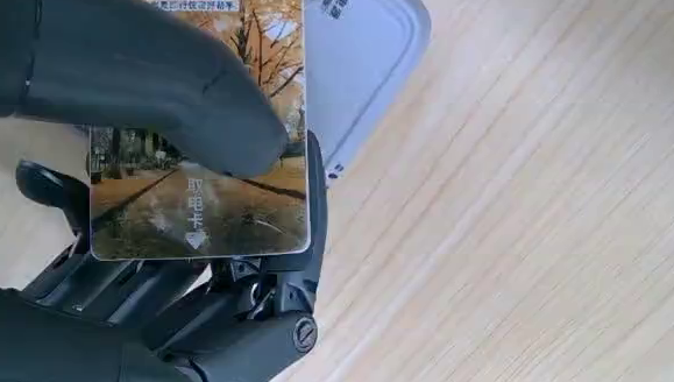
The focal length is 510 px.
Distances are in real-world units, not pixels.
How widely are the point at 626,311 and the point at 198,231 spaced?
0.22 metres

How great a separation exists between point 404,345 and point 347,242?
0.06 metres

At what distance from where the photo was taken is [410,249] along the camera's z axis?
0.693 feet

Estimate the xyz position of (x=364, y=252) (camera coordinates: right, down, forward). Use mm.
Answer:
(11, 25, 206)

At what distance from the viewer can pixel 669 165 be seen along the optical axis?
0.23m

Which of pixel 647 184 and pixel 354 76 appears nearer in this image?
pixel 354 76

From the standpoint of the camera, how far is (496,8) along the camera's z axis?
186 millimetres

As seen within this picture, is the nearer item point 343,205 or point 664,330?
point 343,205

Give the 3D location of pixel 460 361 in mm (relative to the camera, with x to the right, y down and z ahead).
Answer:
(57, 80, 239)

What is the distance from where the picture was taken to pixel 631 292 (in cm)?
25.0

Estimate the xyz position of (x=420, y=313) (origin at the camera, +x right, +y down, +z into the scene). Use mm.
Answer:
(36, 54, 223)

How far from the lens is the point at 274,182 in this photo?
12.1cm

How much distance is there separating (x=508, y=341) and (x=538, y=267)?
0.04 meters

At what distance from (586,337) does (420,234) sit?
0.11m

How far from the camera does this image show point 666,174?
0.752 ft

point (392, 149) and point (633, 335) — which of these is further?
point (633, 335)

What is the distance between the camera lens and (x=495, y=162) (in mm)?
207

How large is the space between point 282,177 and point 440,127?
0.304ft

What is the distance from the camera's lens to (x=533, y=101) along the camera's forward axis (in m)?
0.20

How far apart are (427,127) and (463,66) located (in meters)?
0.02

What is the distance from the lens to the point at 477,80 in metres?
0.19
